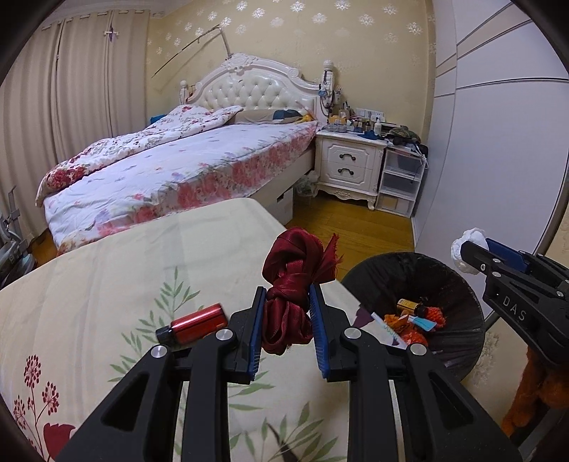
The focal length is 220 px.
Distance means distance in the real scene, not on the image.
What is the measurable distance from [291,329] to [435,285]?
398mm

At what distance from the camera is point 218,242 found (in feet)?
0.977

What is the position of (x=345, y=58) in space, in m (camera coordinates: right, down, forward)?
(0.507, -1.592, 1.379)

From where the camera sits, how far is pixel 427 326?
0.298 meters

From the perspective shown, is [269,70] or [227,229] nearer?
[227,229]

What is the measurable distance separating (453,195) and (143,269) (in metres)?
1.077

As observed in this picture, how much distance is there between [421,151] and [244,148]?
4.292ft

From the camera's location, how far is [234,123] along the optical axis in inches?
65.24

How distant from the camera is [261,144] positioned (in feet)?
3.228

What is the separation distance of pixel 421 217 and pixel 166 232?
1485mm

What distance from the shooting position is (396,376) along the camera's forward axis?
0.061 metres

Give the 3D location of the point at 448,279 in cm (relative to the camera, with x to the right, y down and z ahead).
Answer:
(31.2, 7.9, 33.4)

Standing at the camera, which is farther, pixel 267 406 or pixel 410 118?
pixel 410 118

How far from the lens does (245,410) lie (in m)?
0.128

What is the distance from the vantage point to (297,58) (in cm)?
152.0

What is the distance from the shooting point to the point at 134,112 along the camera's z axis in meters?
2.001

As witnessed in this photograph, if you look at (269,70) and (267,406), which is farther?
(269,70)

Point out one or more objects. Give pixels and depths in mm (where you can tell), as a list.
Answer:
- white nightstand (350,165): 1529 mm
- knotted dark red ribbon (290,284): 114 mm
- black-lined bin (462,302): 293 mm
- floral tablecloth (89,302)
- floral quilt (177,166): 663 mm
- red can (195,323): 170 mm
